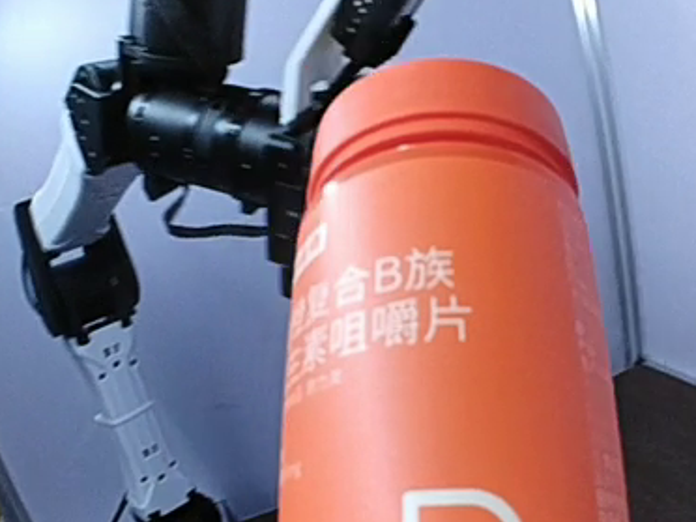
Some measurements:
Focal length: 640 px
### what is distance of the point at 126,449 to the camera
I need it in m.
Roughly 0.57 metres.

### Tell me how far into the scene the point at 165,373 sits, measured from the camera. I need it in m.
It's about 0.82 metres away.

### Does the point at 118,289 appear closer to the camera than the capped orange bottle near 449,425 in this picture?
no

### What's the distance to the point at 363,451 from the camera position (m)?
Roughly 0.07 metres.

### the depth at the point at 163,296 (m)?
Roughly 0.81 metres.

